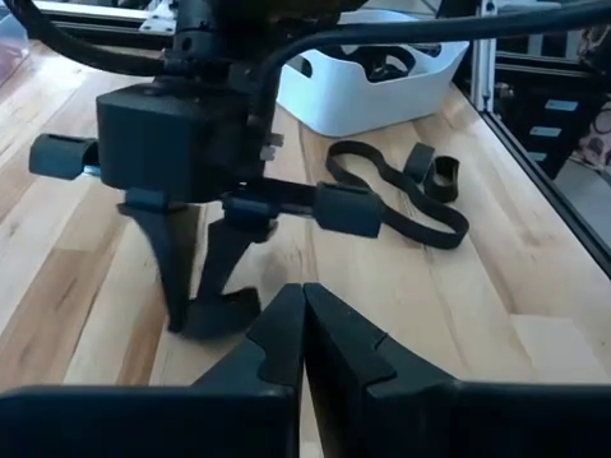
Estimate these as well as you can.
- Which has more distance from the camera: point (28, 63) or point (573, 130)? Format: JSON
- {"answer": "point (573, 130)"}
- How much distance separates the camera from point (110, 41), in millimeters? A rough figure will do. Format: JSON
- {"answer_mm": 548}
- Estimate how far point (573, 130) lies from point (110, 41) in the physical scene. Use millimeters. A rough figure will do. Format: JSON
- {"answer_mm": 700}
- Please give distance of point (603, 240) from point (352, 338). Use millimeters. A rough figure will do. Format: JSON
- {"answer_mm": 369}
- Tell me how far into the scene point (603, 240) sits, measured from the camera. Use millimeters. A rough figure will do. Format: JSON
- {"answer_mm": 358}
- Given point (269, 176) and point (352, 338), return the one closer to the camera. Format: JSON
- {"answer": "point (352, 338)"}
- Tell me how far into the scene point (527, 171) sits, measured from the camera. Use millimeters. A rough figure will do. Format: JSON
- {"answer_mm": 433}
